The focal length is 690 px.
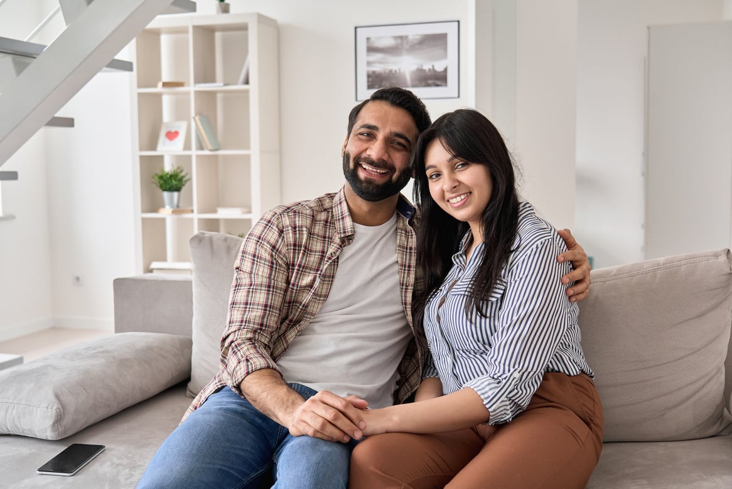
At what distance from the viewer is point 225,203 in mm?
4777

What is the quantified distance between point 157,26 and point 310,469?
3.83 meters

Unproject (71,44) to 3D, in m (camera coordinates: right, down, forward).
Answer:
(-0.93, -0.63, 2.17)

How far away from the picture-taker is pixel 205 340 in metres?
1.96

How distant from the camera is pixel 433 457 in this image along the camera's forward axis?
1.37 m

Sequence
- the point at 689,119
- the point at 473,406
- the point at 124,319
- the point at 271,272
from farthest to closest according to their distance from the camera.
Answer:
the point at 689,119
the point at 124,319
the point at 271,272
the point at 473,406

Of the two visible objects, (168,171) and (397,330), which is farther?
(168,171)

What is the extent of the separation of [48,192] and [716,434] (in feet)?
15.7

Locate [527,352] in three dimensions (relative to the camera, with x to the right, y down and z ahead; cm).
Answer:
(32, 21, 137)

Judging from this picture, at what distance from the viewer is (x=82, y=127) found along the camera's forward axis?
16.5ft

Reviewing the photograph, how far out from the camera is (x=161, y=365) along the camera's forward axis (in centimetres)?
196

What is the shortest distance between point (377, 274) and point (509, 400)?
0.51 meters

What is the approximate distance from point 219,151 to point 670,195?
294 centimetres

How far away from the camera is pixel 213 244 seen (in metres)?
1.98

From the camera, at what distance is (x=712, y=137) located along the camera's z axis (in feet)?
14.5

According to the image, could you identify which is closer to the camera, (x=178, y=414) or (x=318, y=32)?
(x=178, y=414)

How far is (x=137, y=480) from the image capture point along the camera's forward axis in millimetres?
1514

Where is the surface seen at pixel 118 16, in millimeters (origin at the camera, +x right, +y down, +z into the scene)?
(-770, -711, 2150)

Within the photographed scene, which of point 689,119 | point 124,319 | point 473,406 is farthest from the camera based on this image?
point 689,119

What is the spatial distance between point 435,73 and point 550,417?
3316 millimetres

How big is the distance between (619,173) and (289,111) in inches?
96.9

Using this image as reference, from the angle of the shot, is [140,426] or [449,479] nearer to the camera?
[449,479]

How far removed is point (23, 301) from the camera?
4.95 metres
